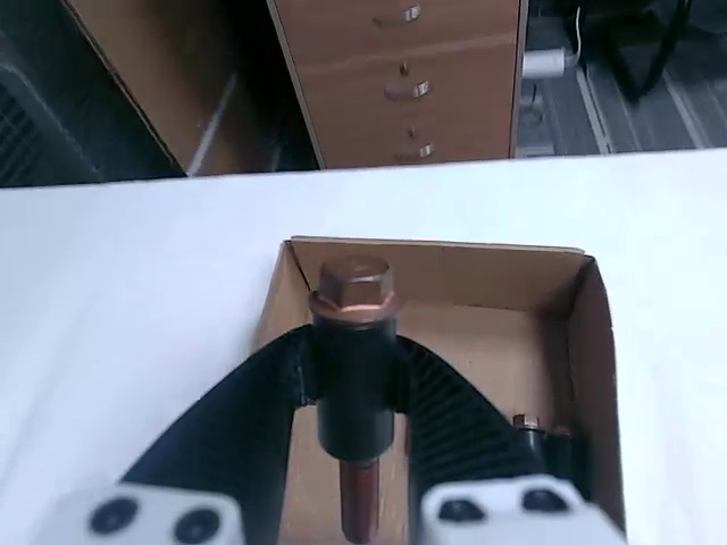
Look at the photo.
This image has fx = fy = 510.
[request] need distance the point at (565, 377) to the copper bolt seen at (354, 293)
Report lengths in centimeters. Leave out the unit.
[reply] 23.5
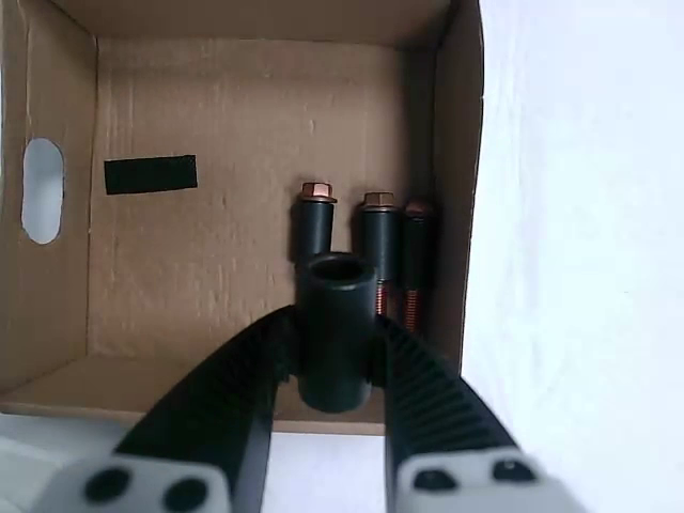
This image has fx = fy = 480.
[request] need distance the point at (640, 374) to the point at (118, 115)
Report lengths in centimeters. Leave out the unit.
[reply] 29.8
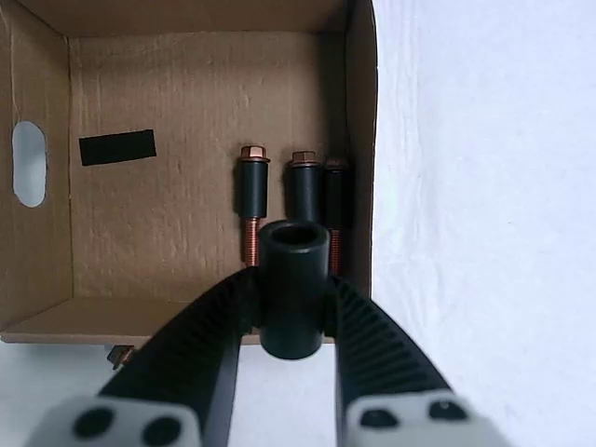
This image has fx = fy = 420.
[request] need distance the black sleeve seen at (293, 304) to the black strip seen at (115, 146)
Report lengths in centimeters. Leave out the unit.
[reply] 19.6
